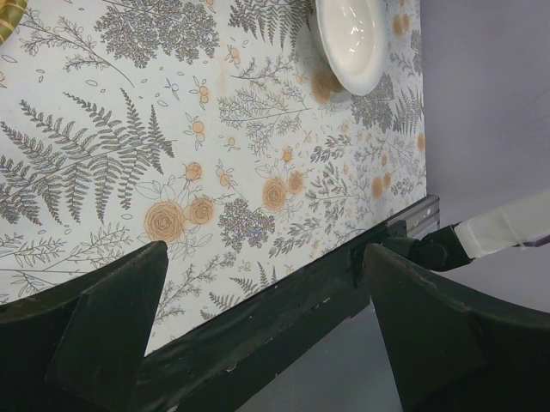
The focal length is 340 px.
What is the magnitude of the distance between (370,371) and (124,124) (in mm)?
592

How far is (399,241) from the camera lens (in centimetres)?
57.5

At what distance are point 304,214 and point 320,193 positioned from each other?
0.04m

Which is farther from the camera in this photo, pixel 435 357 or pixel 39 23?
pixel 39 23

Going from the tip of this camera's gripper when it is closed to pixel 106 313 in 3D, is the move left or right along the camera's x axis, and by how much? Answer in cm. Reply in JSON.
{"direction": "left", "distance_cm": 4.4}

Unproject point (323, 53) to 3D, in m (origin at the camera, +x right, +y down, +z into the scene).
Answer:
(0.074, -0.208, 0.449)

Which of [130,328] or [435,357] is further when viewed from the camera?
[130,328]

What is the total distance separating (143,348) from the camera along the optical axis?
0.12m

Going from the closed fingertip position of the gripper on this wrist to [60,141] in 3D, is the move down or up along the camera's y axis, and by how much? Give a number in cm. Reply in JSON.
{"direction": "up", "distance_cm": 6.8}

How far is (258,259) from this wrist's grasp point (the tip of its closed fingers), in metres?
0.25

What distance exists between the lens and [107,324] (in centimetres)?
9.5

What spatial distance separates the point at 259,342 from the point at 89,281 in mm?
347

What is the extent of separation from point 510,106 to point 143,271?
30.70 inches

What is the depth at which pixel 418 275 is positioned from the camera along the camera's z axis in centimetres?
10.1

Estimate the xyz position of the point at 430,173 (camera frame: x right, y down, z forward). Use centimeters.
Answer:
(38.7, -8.4, 80.1)

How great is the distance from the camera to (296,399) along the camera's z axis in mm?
466

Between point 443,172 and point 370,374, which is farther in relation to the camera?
point 443,172

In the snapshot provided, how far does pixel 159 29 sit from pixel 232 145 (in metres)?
0.13

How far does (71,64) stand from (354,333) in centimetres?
53.9

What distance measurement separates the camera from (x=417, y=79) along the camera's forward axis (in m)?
0.69

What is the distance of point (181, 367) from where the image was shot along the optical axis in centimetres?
33.3

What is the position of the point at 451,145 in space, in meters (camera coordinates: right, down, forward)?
(0.410, -0.143, 0.748)

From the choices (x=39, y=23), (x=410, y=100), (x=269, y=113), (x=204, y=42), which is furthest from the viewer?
(x=410, y=100)

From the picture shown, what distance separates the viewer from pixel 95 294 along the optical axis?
8.8cm

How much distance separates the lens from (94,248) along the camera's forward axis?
0.27 m

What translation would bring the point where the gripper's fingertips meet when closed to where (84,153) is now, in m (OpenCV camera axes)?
(-0.141, -0.061, 0.109)

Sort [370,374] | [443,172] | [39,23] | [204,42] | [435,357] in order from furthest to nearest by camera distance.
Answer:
[443,172]
[370,374]
[204,42]
[39,23]
[435,357]
